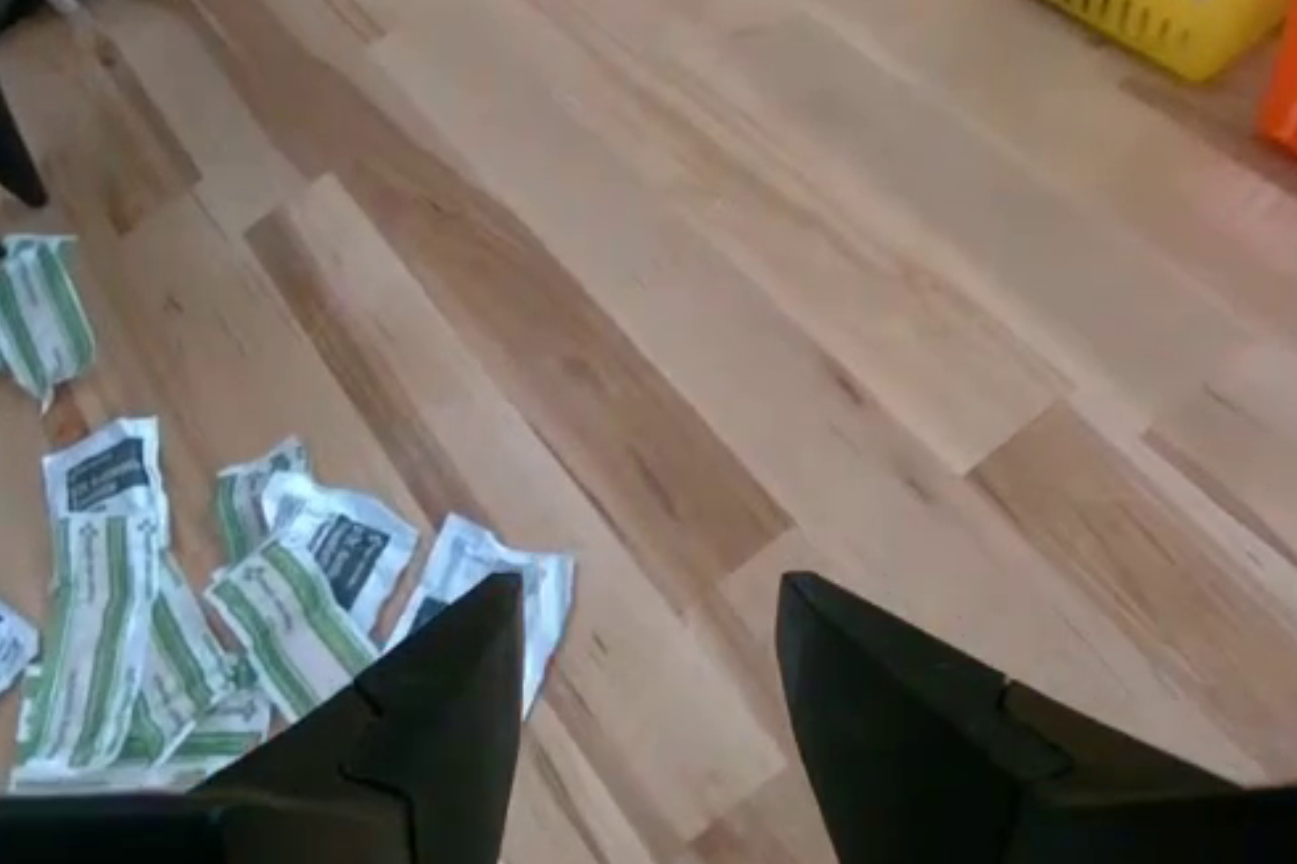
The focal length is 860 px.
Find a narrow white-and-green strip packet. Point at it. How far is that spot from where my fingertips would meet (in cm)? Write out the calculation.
Where the fingertips would meet: pixel (659, 603), depth ≈ 10.9 cm
Narrow white-and-green strip packet: pixel (310, 651), depth ≈ 26.4 cm
Forward = object depth − fingertip depth = 26.4 − 10.9 = 15.5 cm
Right of the fingertips ≈ -9.3 cm
Down from the fingertips ≈ 4.1 cm
Distance = √(forward² + right² + down²) = √(15.5² + (-9.3)² + 4.1²) = 18.5 cm
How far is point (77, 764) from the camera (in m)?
0.265
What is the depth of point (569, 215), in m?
0.311
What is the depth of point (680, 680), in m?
0.239
